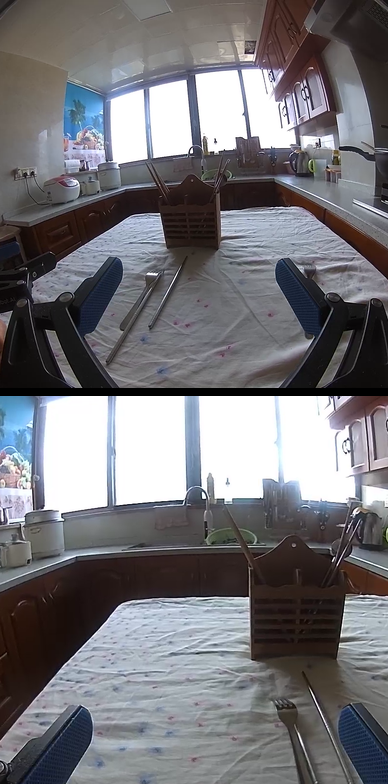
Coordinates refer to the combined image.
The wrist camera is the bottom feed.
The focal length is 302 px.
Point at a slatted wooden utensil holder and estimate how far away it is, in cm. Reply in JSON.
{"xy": [295, 611], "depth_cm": 43.3}
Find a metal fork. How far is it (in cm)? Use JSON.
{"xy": [301, 755], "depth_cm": 25.8}
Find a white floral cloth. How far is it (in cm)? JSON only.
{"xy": [178, 738], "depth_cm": 29.1}
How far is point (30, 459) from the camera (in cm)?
191.3
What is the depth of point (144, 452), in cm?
206.9
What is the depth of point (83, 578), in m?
1.61
